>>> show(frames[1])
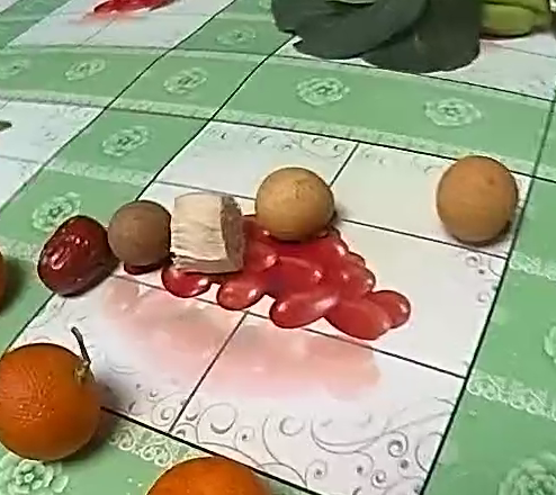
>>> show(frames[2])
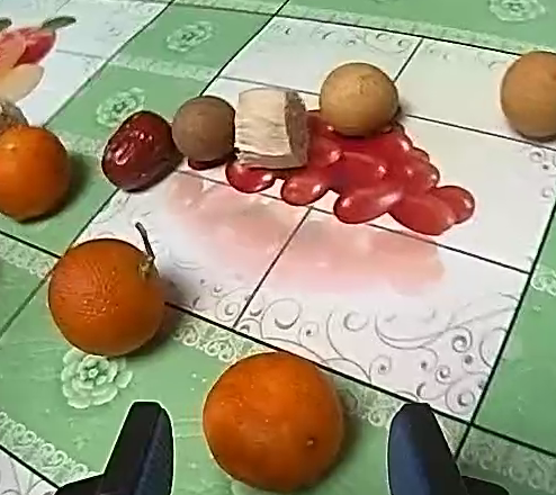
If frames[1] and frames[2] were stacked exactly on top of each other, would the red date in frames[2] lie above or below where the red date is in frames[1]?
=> above
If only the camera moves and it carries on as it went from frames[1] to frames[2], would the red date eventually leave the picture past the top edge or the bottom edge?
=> the top edge
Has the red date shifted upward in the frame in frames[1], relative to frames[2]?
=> no
